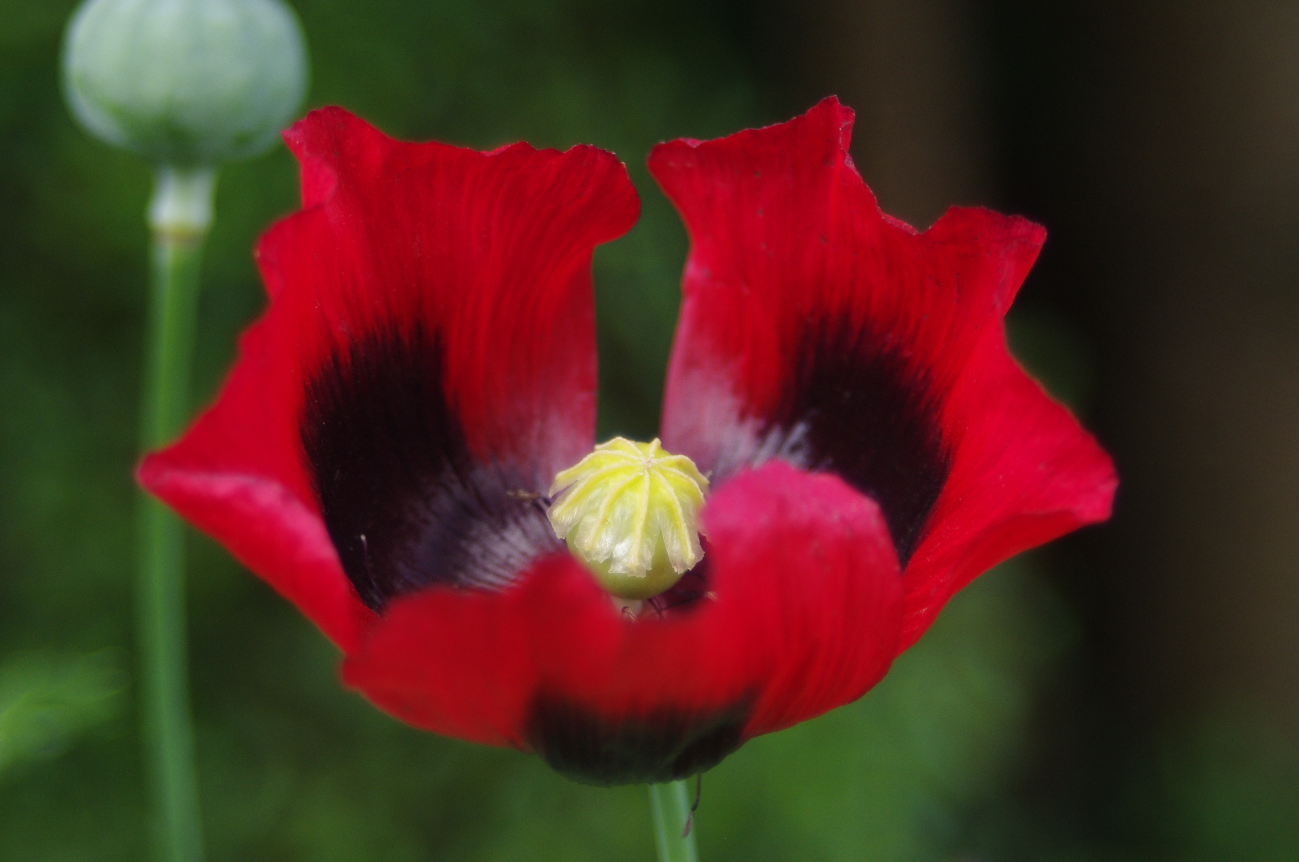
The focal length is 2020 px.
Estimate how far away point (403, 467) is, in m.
0.22
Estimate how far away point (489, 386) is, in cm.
22.7
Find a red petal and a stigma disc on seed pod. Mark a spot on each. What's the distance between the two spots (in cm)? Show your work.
Red petal: at (656, 666), depth: about 16.4 cm
Stigma disc on seed pod: at (632, 515), depth: about 21.6 cm
Difference across the image: about 1.0 cm
Depth difference = 21.6 - 16.4 = 5.2 cm
Distance = sqrt(difference across the image^2 + depth difference^2) = sqrt(1.0^2 + 5.2^2) = 5.3 cm
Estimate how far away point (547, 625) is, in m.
0.16
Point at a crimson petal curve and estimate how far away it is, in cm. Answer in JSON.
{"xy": [868, 355], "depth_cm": 21.4}
